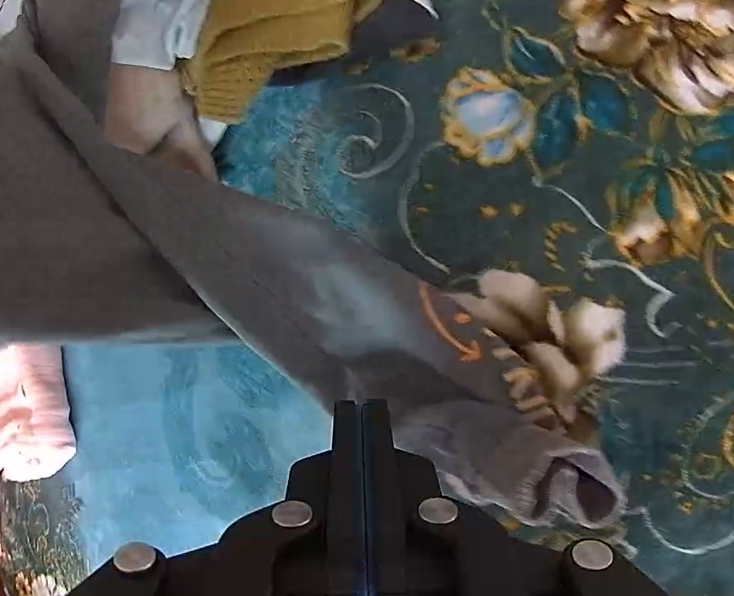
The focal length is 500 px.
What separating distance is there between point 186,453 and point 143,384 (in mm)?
99

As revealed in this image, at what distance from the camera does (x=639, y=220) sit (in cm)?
28.9

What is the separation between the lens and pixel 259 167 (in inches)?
17.18

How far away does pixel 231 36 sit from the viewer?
0.355 metres

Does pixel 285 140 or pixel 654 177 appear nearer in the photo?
pixel 654 177

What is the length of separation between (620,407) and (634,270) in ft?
0.287

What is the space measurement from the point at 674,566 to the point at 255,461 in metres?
0.357

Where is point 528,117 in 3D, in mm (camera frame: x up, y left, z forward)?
(129, -117, 329)

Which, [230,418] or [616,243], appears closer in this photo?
[616,243]

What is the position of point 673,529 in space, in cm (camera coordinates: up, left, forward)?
(-15.2, -19.9, 25.4)

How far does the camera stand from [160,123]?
15.33 inches

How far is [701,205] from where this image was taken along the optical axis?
0.881 feet

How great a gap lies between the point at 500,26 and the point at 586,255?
194 mm

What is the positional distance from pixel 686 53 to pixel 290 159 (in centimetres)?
33.7

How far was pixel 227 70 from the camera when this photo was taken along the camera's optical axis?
36.9 centimetres

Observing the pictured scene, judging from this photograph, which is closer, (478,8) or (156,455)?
(478,8)

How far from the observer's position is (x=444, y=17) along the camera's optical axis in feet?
1.195

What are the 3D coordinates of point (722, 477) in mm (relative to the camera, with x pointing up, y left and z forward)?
(-117, -226, 244)

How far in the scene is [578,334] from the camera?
303mm

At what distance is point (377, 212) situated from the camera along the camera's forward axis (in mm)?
381

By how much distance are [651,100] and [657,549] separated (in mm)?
302
